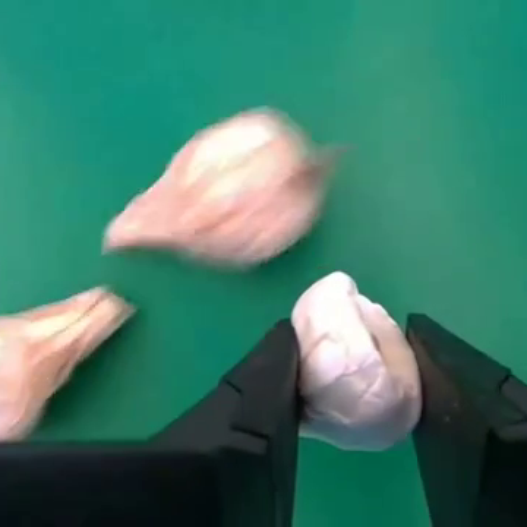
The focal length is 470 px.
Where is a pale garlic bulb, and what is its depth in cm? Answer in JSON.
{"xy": [227, 207], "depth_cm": 11.2}
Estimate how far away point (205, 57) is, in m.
0.164
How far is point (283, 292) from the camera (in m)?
0.146
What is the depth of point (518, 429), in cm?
5.8
